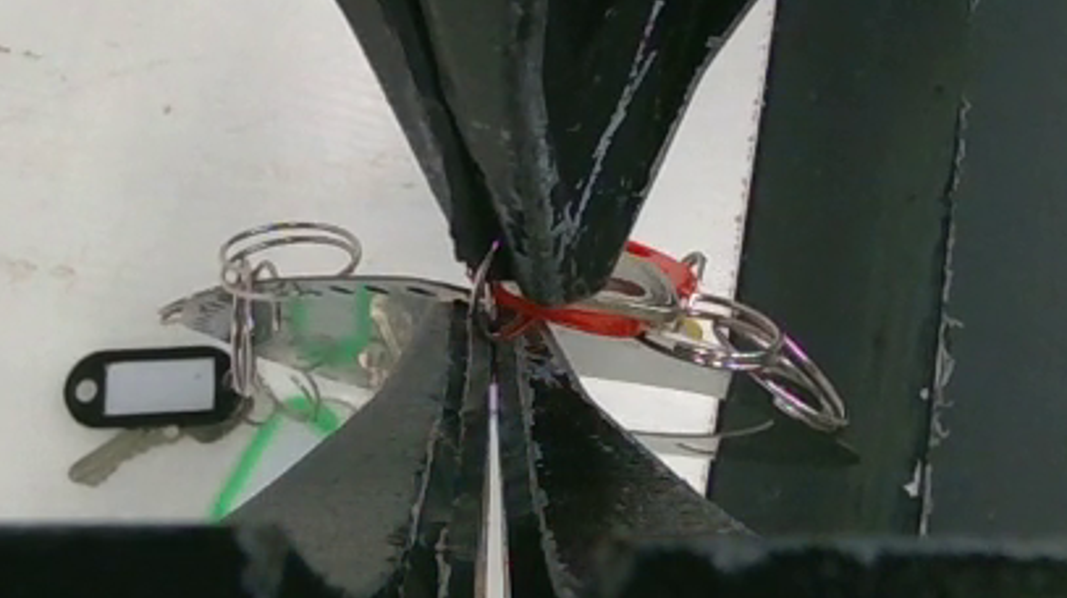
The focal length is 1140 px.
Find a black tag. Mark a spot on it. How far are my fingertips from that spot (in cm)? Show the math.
Where the fingertips would meet: at (496, 331), depth: about 14.9 cm
Black tag: at (135, 386), depth: about 31.3 cm
Ahead = object depth - fingertip depth = 31.3 - 14.9 = 16.4 cm
Right of the fingertips: about -10.1 cm
Down from the fingertips: about 3.6 cm
Total distance = sqrt(ahead^2 + right^2 + down^2) = sqrt(16.4^2 + (-10.1)^2 + 3.6^2) = 19.6 cm
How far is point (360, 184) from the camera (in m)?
0.33
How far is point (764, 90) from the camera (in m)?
0.35
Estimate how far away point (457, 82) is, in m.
0.10
